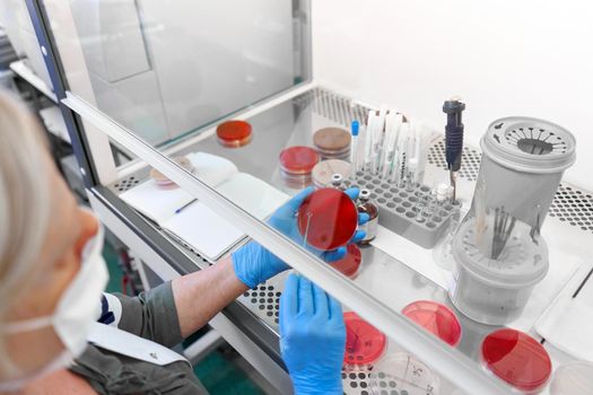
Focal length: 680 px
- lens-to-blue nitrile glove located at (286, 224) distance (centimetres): 98.5
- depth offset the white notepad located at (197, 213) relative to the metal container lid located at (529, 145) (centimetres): 28.6
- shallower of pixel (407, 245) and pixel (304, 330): pixel (304, 330)
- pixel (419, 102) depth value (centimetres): 140.1
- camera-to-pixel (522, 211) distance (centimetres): 97.5
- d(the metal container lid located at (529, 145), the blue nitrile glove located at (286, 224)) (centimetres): 36.4
